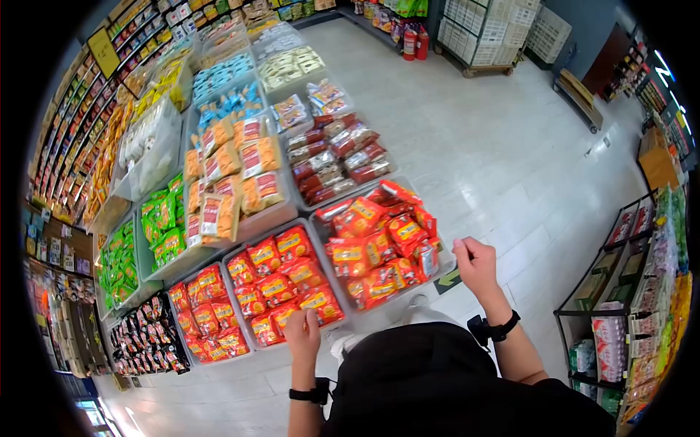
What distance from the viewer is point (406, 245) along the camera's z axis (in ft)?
1.793

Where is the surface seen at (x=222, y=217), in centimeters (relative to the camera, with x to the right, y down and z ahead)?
(-30.1, -0.5, 41.6)

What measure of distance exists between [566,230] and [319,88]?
7.964 feet

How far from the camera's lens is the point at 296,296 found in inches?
21.68

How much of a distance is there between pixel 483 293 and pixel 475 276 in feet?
0.120

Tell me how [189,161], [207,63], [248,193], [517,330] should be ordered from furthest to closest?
[207,63] > [189,161] > [248,193] > [517,330]

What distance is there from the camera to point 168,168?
0.492 m

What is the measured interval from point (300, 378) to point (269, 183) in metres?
0.425

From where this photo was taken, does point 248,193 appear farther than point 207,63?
No

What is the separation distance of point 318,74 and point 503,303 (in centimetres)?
101.7

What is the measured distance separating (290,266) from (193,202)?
0.315 m

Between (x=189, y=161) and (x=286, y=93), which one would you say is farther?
(x=286, y=93)

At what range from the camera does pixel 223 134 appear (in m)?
0.470

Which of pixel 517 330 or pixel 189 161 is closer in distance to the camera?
pixel 517 330

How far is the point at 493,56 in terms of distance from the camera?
1862mm

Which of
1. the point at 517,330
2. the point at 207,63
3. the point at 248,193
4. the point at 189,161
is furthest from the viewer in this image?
the point at 207,63

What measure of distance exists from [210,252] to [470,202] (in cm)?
172.2

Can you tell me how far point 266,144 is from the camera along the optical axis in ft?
1.543

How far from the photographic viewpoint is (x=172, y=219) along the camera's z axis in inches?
18.09

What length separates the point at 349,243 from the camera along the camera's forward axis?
54.0 cm

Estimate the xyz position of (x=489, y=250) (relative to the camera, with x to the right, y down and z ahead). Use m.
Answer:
(0.225, 0.053, 0.347)

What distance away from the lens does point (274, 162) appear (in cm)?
46.6

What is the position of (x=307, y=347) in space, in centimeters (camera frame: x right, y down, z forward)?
(-10.8, 25.5, 38.7)
